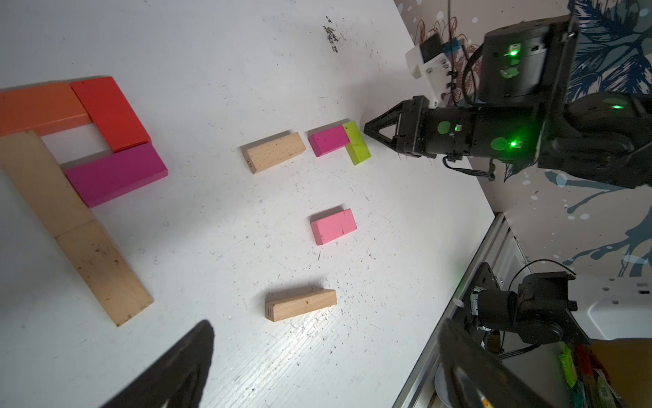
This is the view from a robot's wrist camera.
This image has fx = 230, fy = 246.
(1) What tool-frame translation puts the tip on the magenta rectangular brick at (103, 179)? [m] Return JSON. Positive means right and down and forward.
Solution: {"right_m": -0.178, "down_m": -0.019, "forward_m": 0.108}
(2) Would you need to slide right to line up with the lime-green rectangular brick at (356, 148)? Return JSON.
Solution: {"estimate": true}
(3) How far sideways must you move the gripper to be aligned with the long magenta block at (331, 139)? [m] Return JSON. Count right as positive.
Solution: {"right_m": 0.010}
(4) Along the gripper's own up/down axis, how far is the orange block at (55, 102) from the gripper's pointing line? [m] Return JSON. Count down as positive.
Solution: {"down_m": -0.071}
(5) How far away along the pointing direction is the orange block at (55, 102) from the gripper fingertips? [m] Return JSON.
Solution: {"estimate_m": 0.129}
